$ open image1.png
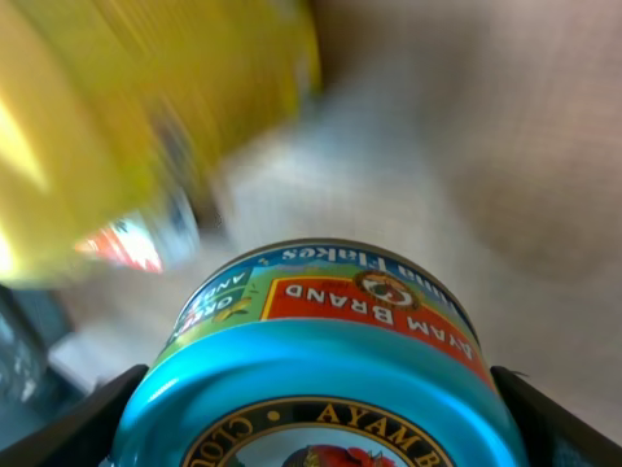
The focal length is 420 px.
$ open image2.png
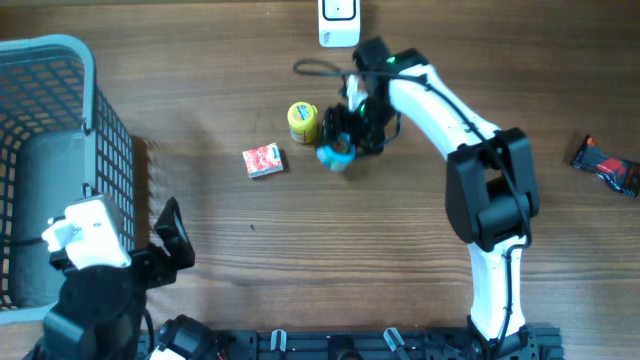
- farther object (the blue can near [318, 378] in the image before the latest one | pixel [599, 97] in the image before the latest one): pixel [599, 97] in the image before the latest one
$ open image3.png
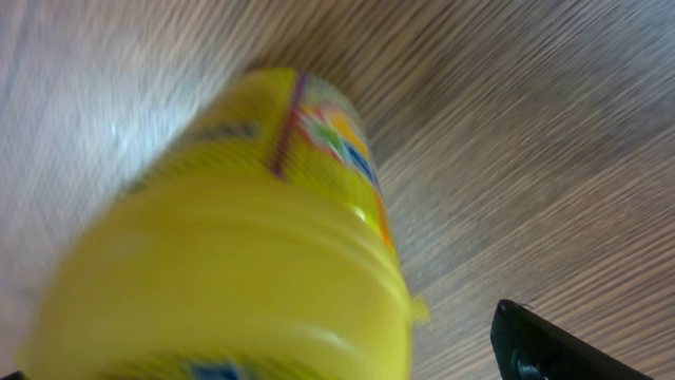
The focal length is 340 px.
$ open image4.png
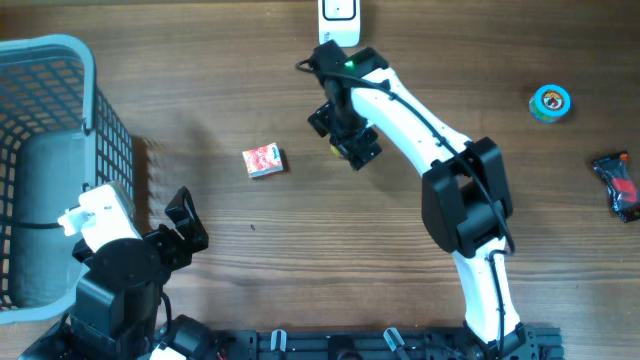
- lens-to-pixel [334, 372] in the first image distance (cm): 6.1
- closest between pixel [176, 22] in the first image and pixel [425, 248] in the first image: pixel [176, 22] in the first image
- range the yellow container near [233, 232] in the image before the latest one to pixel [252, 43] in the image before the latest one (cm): 6.9
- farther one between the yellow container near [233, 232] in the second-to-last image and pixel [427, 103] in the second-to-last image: pixel [427, 103] in the second-to-last image
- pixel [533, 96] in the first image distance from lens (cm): 9.4
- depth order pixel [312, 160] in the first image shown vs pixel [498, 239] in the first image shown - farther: pixel [312, 160] in the first image shown
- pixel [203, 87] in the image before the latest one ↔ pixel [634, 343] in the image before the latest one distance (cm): 25.4
